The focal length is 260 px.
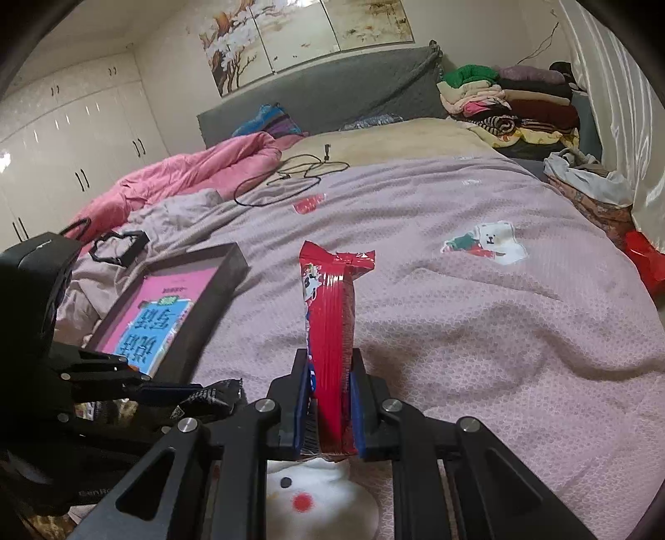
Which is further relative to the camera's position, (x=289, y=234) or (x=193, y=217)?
(x=193, y=217)

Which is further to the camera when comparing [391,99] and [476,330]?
[391,99]

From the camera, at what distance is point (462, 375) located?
134 mm

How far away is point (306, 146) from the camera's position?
1.194 m

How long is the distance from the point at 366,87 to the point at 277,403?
6.690 ft

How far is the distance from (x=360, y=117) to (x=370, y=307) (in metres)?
1.892

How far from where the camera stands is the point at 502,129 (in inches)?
35.97

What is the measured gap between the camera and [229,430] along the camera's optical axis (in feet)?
0.208

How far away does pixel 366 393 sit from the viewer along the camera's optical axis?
0.282 feet

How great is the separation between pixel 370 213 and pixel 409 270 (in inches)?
5.48

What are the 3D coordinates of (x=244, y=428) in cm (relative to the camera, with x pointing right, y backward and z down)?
(-2.5, -6.5, 4.1)

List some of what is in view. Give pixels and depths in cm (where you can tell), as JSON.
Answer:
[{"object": "black cable", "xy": [291, 175]}, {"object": "pink quilt", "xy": [200, 170], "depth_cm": 77.8}, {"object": "long red snack packet", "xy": [331, 308], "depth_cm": 10.6}]

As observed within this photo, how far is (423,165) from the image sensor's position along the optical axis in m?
0.450

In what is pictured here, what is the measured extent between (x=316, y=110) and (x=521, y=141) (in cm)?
145.0

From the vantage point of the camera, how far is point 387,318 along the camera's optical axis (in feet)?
0.545

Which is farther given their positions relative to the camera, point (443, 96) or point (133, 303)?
point (443, 96)

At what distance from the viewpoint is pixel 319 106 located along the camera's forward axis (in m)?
1.577

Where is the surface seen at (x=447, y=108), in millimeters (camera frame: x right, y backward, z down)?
(805, -1284, -1250)
